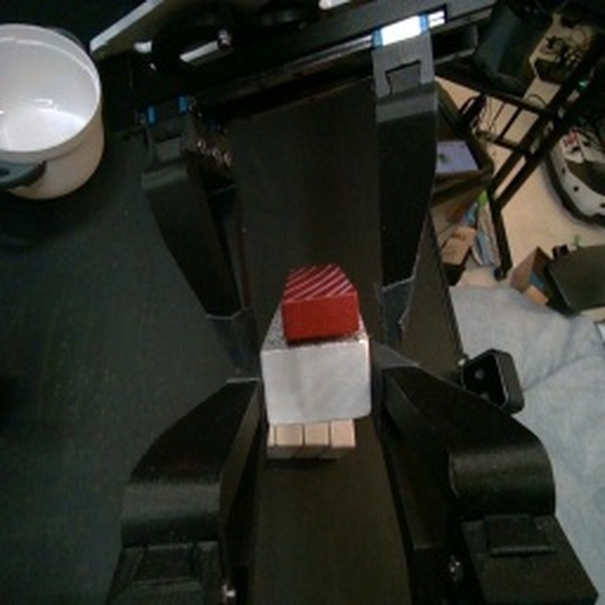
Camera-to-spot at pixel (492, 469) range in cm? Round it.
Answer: 7 centimetres
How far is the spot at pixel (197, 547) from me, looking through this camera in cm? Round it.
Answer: 7 centimetres
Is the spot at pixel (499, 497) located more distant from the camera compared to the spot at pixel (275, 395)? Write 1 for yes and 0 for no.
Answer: 0
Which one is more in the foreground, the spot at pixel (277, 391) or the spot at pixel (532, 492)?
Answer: the spot at pixel (532, 492)
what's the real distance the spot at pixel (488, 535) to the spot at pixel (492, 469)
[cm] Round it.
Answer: 1 centimetre
